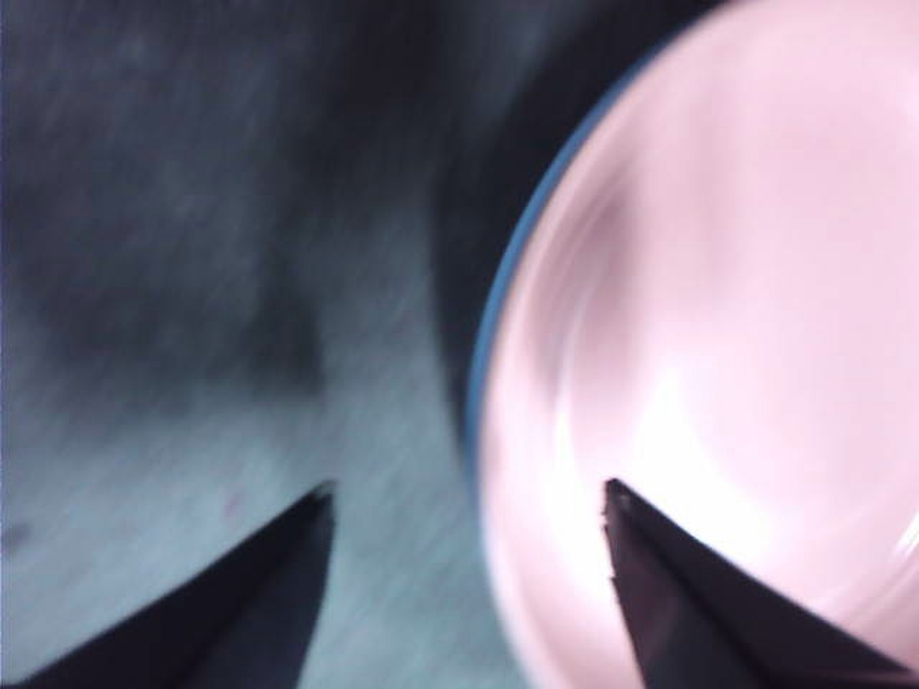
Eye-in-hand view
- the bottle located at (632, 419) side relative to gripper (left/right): no bottle visible
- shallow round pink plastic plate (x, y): (718, 361)
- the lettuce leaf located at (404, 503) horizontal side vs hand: lettuce leaf not found
